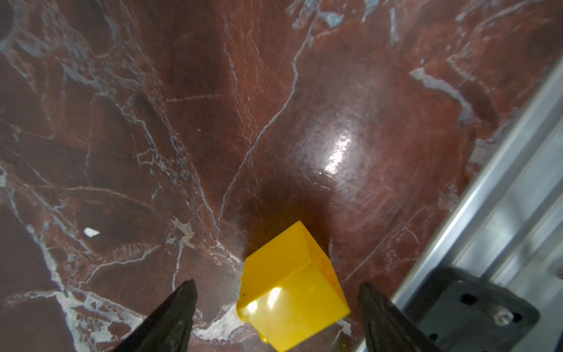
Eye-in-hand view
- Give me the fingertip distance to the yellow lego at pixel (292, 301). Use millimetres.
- 13 mm
